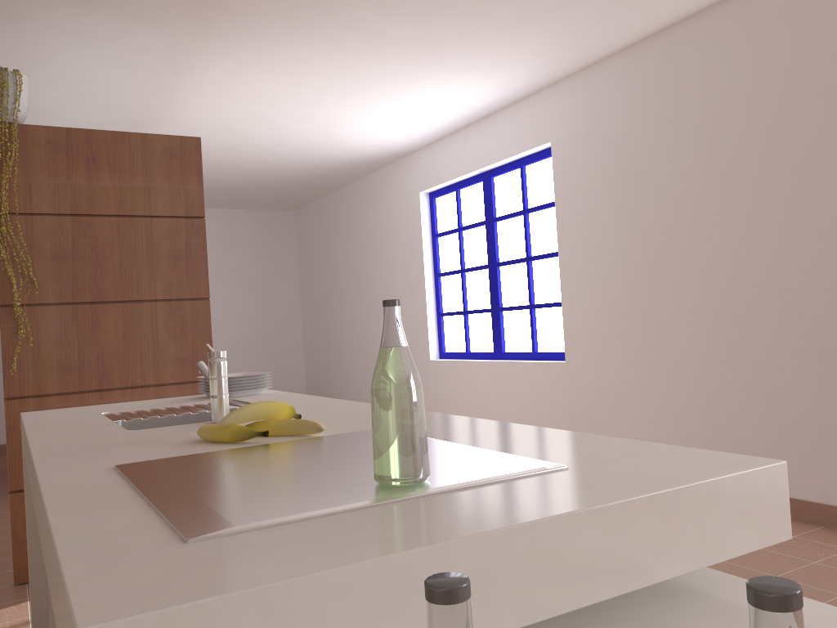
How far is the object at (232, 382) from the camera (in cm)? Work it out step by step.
Edge pixels: (197, 383), (272, 381)
Physical size ≈ 26.2 cm
Size in the image = √((272 - 197)² + (383 - 381)²) = 75 px
Focal length ≈ 720 px
Depth = focal length × physical size / size in the image = 720 × 26.2 / 75 = 251.5 cm
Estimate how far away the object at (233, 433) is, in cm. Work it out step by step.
Edge pixels: (197, 431), (269, 435)
Physical size ≈ 14.0 cm
Size in the image = √((269 - 197)² + (435 - 431)²) = 72 px
Depth = focal length × physical size / size in the image = 720 × 14.0 / 72 = 140.0 cm
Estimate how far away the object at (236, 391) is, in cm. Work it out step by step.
Edge pixels: (197, 385), (268, 388)
Physical size ≈ 24.9 cm
Size in the image = √((268 - 197)² + (388 - 385)²) = 71 px
Depth = focal length × physical size / size in the image = 720 × 24.9 / 71 = 252.5 cm
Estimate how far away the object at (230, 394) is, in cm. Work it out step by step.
Edge pixels: (199, 391), (264, 391)
Physical size ≈ 22.9 cm
Size in the image = 264 - 199 = 65 px
Depth = focal length × physical size / size in the image = 720 × 22.9 / 65 = 253.7 cm
